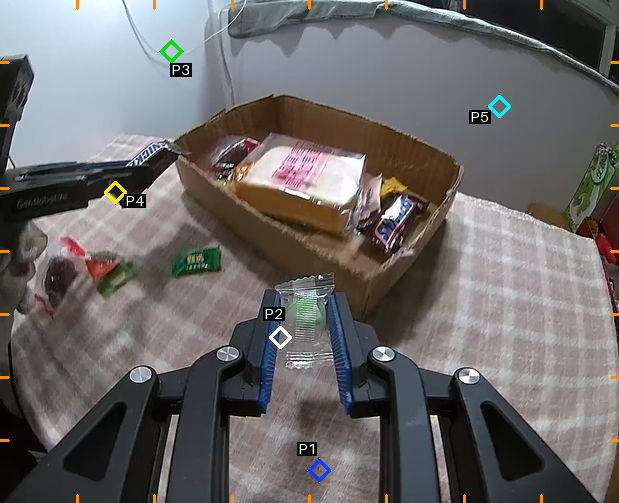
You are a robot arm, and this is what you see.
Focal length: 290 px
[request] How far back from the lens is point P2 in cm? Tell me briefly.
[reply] Point P2 sits about 11.6cm away.
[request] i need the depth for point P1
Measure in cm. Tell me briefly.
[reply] The depth is 13.6cm.
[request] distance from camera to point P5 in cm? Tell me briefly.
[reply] Around 50.4cm.
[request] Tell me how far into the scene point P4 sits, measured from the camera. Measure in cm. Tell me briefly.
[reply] About 16.5cm from the camera.
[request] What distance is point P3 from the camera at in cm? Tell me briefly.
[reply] Close to 50.0cm.
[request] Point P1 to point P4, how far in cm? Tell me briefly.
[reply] Just about 22.8cm.
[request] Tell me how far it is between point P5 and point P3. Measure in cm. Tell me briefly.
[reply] Somewhere around 80.2cm.
